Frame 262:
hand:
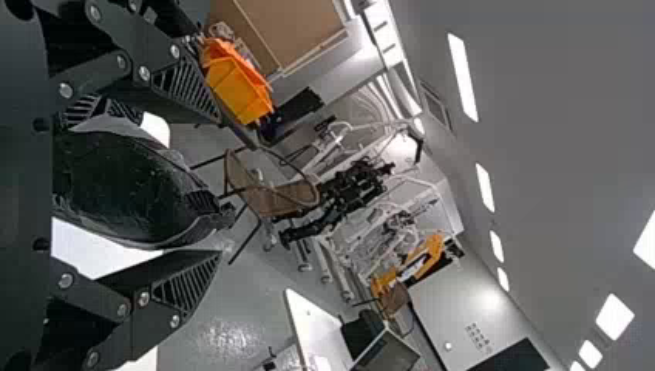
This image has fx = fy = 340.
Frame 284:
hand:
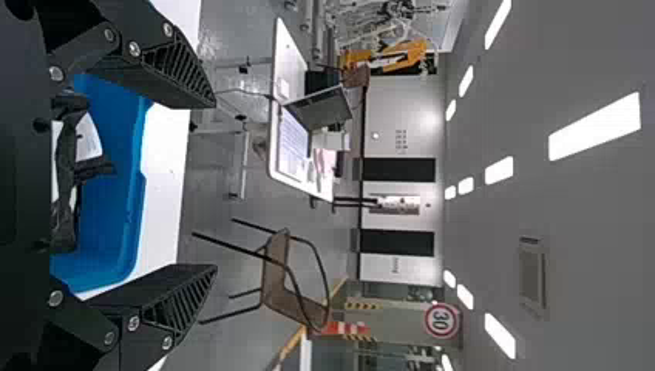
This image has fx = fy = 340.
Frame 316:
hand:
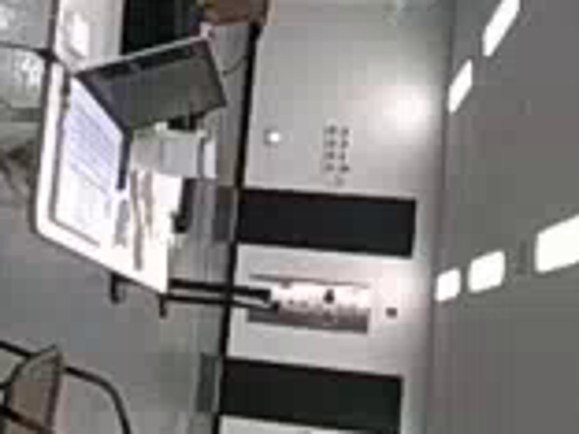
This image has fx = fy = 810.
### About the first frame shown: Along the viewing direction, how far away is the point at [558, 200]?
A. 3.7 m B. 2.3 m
A.

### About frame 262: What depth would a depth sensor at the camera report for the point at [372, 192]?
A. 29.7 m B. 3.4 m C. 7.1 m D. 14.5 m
B.

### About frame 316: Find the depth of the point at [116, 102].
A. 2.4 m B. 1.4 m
B.

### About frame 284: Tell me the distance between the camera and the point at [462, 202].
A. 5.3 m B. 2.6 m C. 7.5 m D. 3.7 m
C.

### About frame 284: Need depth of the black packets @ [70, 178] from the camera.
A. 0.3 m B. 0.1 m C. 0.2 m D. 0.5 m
A.

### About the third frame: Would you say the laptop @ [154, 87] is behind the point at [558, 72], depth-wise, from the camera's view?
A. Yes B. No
B.

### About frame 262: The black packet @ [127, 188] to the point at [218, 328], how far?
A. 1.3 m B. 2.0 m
B.

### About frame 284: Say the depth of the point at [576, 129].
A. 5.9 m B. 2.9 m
B.

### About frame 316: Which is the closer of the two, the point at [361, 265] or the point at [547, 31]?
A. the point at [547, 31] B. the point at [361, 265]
A.

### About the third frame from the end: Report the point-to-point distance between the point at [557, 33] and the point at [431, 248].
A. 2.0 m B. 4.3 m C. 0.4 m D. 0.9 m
B.

